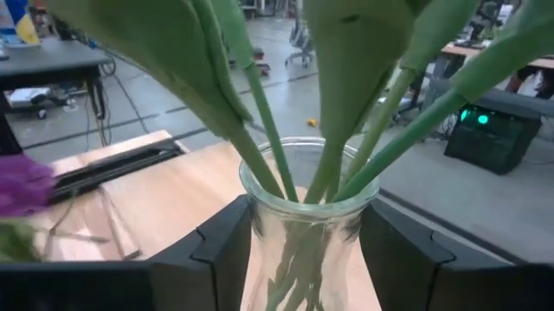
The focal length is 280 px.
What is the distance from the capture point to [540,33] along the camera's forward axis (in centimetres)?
6.6

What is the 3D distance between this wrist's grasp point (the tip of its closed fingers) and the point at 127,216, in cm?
27.6

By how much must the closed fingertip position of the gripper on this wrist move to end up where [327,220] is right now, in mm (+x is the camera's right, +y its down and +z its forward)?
(5, 1, -22)

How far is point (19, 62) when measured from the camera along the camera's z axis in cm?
88.0

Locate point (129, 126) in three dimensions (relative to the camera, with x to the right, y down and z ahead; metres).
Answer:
(-1.455, -0.298, 2.734)

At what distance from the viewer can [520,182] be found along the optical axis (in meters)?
2.127

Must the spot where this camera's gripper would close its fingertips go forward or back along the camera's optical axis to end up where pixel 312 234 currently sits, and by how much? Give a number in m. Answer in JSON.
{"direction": "back", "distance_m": 0.019}

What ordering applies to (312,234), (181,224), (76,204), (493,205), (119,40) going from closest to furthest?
(119,40) < (312,234) < (181,224) < (76,204) < (493,205)

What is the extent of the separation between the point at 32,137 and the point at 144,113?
0.972 meters

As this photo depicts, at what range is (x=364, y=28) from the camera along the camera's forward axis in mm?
65

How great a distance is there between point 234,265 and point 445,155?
2.813m

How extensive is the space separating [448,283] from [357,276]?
22.3 centimetres

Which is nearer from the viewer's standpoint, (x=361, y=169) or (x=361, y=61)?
(x=361, y=61)

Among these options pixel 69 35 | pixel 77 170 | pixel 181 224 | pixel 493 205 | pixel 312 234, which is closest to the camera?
pixel 312 234

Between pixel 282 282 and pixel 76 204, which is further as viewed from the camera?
pixel 76 204

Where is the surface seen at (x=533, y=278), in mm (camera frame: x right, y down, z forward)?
(36, 17, 39)

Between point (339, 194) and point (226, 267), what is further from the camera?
point (339, 194)

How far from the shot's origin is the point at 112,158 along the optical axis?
0.657 metres

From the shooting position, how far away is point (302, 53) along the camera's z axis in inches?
192.98

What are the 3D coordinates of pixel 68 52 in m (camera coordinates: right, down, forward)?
(-0.781, -0.391, 1.038)

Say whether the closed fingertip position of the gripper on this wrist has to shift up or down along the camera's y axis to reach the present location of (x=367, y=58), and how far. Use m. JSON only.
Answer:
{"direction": "up", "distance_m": 0.043}

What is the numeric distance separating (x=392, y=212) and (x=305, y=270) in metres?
0.036

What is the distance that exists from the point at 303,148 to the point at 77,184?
2.048 ft

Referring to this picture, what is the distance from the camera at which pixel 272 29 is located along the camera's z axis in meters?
5.515

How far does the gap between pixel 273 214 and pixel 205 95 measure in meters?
0.042

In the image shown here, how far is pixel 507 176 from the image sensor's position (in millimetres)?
2202

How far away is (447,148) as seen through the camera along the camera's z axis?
2.445 m
